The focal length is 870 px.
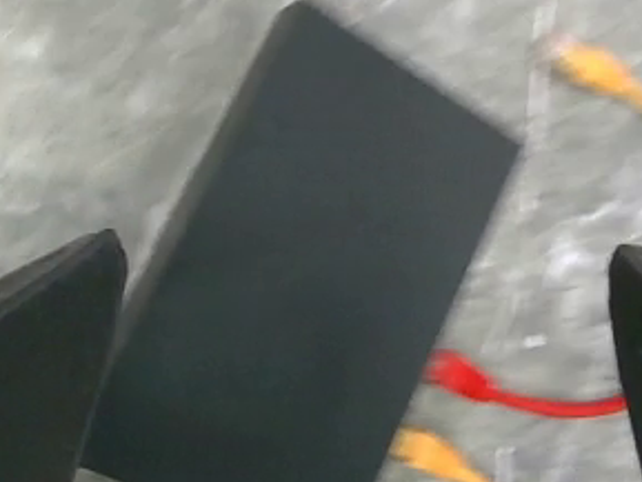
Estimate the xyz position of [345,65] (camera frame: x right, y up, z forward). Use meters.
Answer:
(0.008, 0.058, 0.286)

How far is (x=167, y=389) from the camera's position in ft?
0.887

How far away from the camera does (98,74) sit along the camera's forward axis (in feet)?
0.921

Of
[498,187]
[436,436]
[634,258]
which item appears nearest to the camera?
[634,258]

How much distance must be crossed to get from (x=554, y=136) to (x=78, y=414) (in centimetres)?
25.8

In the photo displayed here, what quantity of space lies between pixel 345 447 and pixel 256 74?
0.126 meters

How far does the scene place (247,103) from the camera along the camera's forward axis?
27.5 centimetres

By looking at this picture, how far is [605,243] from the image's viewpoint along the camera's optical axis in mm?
362

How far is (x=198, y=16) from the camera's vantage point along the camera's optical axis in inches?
11.47

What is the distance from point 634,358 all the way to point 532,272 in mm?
222

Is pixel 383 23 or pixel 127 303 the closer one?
pixel 127 303

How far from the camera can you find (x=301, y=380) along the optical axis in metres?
0.286

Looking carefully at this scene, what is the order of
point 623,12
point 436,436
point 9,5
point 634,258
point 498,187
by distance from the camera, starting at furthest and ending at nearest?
point 623,12, point 436,436, point 498,187, point 9,5, point 634,258

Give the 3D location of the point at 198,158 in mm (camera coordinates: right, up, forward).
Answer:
(-40, 28, 295)

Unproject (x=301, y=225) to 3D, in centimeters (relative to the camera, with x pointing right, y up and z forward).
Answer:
(-0.6, 0.5, 28.3)

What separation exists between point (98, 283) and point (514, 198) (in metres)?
0.230

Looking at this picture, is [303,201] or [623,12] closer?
[303,201]

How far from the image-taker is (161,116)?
0.289m

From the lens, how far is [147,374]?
0.268 m

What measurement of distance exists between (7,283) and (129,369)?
14.7 centimetres

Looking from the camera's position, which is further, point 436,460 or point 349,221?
point 436,460

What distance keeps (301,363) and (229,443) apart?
32 millimetres

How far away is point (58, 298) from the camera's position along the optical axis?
12.8cm
